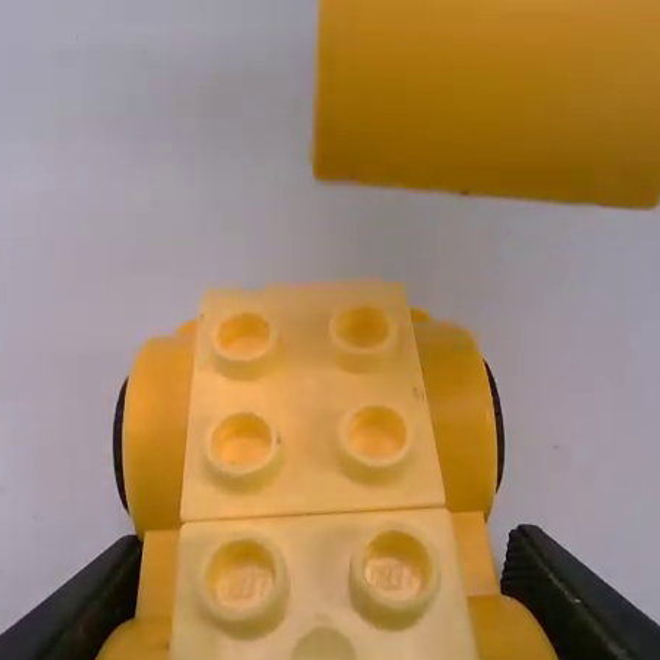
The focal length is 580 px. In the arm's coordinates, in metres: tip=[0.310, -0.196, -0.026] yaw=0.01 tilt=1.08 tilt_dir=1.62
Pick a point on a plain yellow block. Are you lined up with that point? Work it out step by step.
Plain yellow block: pixel (503, 96)
Spot straight below the gripper: (327, 565)
Error right in the picture ≈ 0.020 m
Error up in the picture ≈ 0.018 m
Picture right, in the arm's axes = (cos(yaw), sin(yaw)) = (cos(0.01), sin(0.01)) = (1.000, 0.010)
Picture up, in the arm's axes = (-sin(yaw), cos(yaw)) = (-0.010, 1.000)
Move = error right × picture right + error up × picture up = 0.020 × (1.000, 0.010) + 0.018 × (-0.010, 1.000) = (0.020, 0.018) m
Target = tip + move = (0.310, -0.196) + (0.020, 0.018) = (0.330, -0.178) m
Length of the move = √(0.020² + 0.018²) = 0.027 m
Lined up (within 0.02 m)? 0.027 ≥ 0.02, so no
